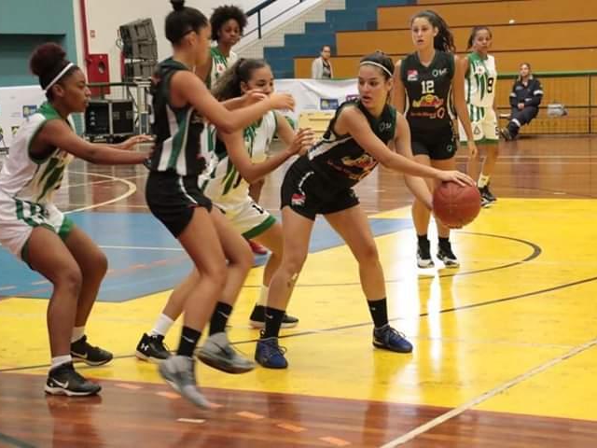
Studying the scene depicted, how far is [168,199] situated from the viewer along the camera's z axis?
205 inches

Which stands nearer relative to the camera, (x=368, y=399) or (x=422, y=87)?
(x=368, y=399)

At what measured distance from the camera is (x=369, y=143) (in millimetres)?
5872

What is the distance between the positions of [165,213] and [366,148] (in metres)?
1.22

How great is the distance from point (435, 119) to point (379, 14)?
1843 cm

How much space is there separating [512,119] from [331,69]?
501 cm

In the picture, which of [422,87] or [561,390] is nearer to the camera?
[561,390]

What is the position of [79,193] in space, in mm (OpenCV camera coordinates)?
(-2927, -406, 15189)

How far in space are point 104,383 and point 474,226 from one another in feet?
19.5

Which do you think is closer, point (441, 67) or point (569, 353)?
point (569, 353)

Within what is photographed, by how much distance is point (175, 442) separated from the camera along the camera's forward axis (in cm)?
465

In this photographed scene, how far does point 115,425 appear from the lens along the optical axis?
16.2 feet

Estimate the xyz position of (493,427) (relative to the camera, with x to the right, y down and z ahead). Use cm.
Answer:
(82, 85, 474)

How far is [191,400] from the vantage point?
4.98 m

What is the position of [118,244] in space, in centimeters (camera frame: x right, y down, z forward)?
(-166, 18, 1041)

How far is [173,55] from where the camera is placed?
529 centimetres

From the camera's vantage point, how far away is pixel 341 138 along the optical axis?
607 cm

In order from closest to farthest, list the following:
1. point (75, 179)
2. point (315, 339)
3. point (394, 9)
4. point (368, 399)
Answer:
point (368, 399)
point (315, 339)
point (75, 179)
point (394, 9)

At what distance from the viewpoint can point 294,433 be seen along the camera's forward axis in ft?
15.5

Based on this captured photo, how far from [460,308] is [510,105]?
16533mm

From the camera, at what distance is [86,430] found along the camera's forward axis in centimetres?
487

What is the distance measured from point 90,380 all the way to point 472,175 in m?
8.49

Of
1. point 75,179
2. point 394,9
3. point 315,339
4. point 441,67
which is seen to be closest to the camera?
point 315,339
